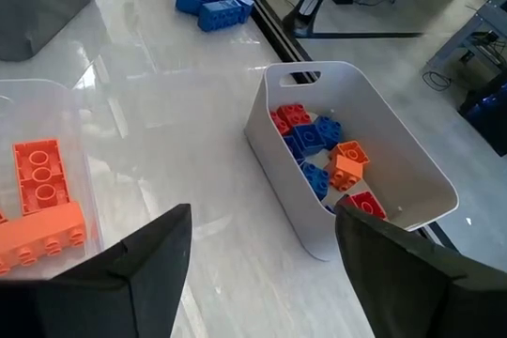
Along the gripper's forward direction, how far do the fingertips have left to the orange block at [39, 168]?
A. 4.3 in B. 2.1 in
=> A
Is the red block at [292, 113] leftward or rightward of the gripper?
A. left B. right
=> B
Can you tell how far the small white bin at [411, 187] is from the camera?
A. 5.8 in B. 2.7 in C. 12.6 in D. 1.2 in
=> C
What forward advance puts the fingertips level with the red block at [292, 113]?
A. 5.0 in B. 10.5 in
=> B
lateral delta fingertips to the orange block at [39, 168]
A. 5.9 in left B. 5.9 in right
=> A
Looking at the image, is the small white bin at [411, 187] situated on the gripper's left or right?
A. right B. left
=> A
